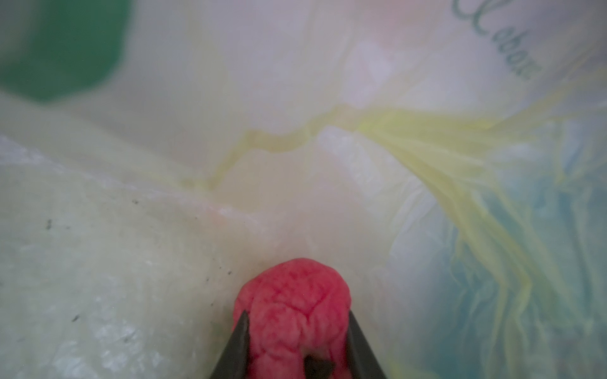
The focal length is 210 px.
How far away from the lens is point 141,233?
11.2 centimetres

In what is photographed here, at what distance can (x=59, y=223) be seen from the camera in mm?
99

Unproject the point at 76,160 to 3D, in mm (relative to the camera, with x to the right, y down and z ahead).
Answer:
(-113, -20, 109)

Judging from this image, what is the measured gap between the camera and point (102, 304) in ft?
0.32

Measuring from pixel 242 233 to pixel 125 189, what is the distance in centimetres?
6.7

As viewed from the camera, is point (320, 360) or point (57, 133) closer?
point (320, 360)

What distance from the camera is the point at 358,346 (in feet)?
0.21

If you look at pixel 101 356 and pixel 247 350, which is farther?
pixel 101 356

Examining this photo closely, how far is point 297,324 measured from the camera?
0.07 meters

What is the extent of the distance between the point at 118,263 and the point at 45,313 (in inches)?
1.11

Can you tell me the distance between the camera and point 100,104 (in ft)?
0.40

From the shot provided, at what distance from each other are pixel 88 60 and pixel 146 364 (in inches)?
6.34

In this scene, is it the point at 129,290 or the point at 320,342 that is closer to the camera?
the point at 320,342

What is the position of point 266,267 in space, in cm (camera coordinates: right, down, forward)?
(-2.0, 4.0, 13.5)

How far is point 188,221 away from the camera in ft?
0.41

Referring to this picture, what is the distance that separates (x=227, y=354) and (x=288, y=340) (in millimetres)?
18

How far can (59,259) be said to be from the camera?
9.6 cm

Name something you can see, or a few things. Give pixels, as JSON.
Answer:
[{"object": "plastic bag", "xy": [148, 171]}, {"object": "pink-red fruit", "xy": [292, 288]}]
